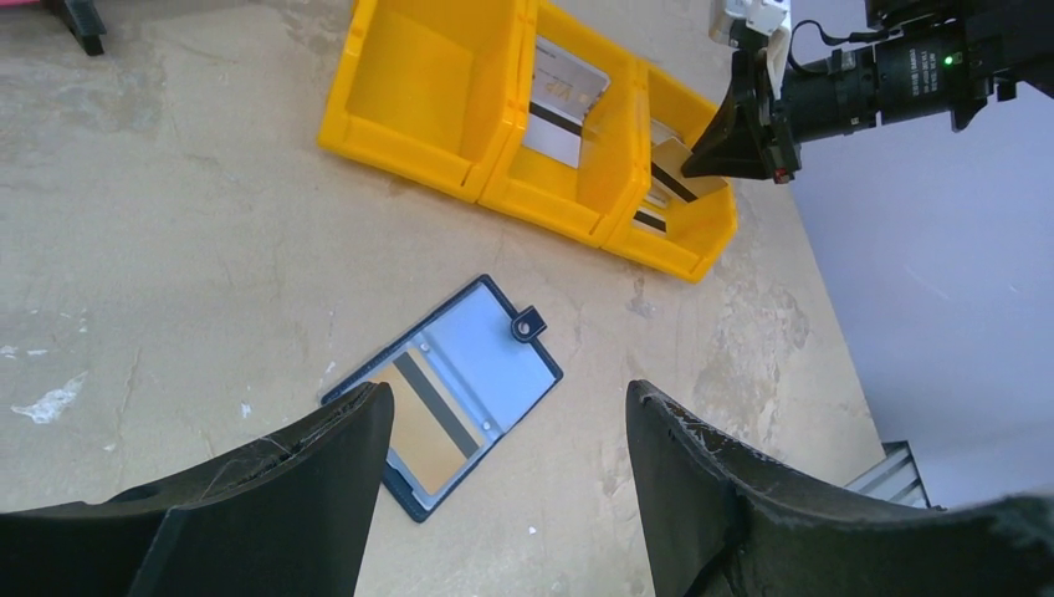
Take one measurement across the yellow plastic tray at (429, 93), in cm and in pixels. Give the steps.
Actual size ≈ 12.8 cm
Edges: (342, 55), (527, 109)
Size in pixels = sqrt((527 - 342)^2 + (109 - 55)^2) = 193 px
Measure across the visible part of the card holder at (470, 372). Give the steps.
Actual size ≈ 10.1 cm
Edges: (410, 330), (495, 442)
Size in pixels = sqrt((495 - 410)^2 + (442 - 330)^2) = 141 px
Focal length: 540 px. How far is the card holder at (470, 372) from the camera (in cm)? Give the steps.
Distance from the camera = focal length * actual size / size in pixels = 540 * 10.1 / 141 = 38.7 cm
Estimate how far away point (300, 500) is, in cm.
8.9
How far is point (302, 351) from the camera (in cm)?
33.8
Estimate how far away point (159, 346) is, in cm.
29.8
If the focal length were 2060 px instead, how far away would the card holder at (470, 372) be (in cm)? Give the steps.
Distance from the camera = focal length * actual size / size in pixels = 2060 * 10.1 / 141 = 147.6 cm
